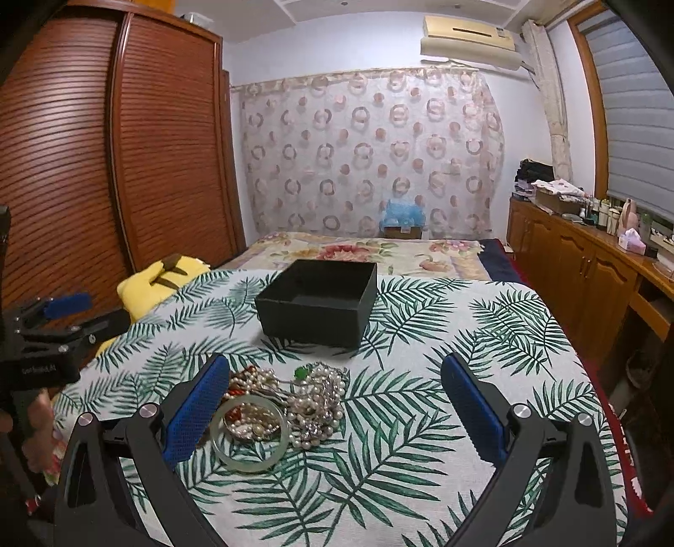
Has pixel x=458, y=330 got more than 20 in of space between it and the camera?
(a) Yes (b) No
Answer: (b)
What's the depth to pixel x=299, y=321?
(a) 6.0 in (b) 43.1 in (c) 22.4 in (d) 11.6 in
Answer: (d)
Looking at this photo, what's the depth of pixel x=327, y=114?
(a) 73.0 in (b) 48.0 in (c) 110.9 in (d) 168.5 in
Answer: (a)
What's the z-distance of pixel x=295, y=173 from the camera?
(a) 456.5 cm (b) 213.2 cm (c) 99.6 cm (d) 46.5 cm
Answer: (b)
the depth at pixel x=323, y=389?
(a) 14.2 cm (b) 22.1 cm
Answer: (b)
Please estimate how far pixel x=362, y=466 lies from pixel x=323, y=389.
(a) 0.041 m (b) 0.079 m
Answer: (b)
